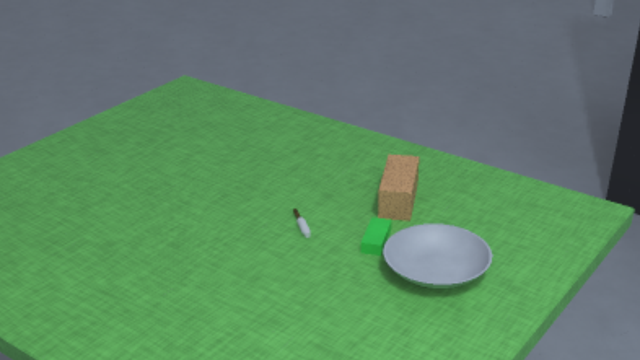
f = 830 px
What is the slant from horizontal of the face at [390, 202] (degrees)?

90°

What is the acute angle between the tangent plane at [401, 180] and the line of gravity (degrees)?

90°

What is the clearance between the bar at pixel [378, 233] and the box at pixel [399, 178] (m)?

0.023 meters

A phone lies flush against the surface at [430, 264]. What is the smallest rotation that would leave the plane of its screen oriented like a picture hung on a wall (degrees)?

90°

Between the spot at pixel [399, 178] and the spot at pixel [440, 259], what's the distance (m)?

0.147 meters

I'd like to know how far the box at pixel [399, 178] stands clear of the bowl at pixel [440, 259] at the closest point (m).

0.051 meters

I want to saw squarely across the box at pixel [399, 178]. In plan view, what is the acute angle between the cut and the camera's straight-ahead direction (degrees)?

79°

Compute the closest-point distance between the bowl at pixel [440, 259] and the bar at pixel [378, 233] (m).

0.013 meters

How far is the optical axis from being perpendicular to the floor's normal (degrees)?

29°

